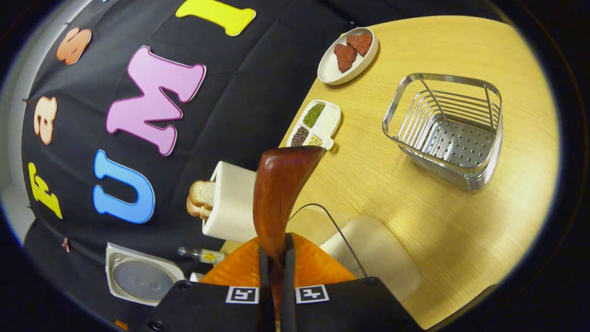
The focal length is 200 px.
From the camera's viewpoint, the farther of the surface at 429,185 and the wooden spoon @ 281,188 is the surface at 429,185.
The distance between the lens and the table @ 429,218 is 167 millimeters.
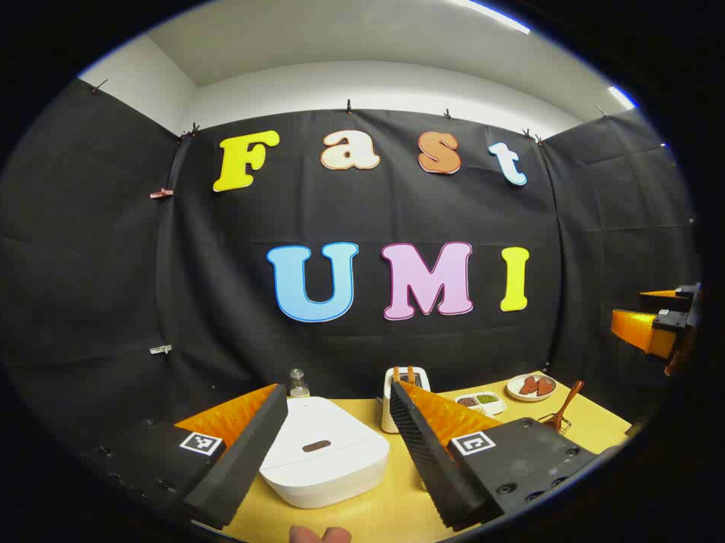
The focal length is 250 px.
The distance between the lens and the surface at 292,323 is 850 millimeters.
